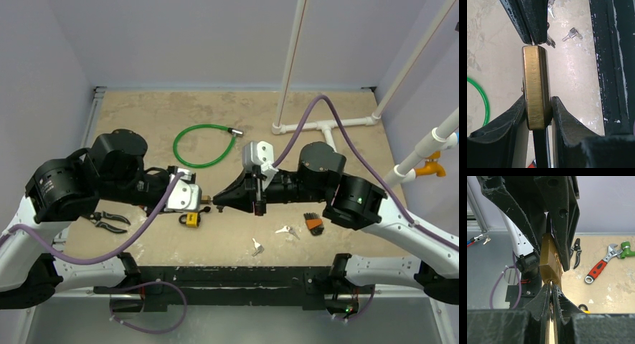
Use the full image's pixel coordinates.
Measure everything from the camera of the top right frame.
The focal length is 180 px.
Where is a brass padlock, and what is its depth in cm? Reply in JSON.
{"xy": [536, 76], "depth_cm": 9.5}
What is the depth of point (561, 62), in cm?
51.6
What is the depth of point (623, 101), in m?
0.460
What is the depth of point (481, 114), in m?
0.565
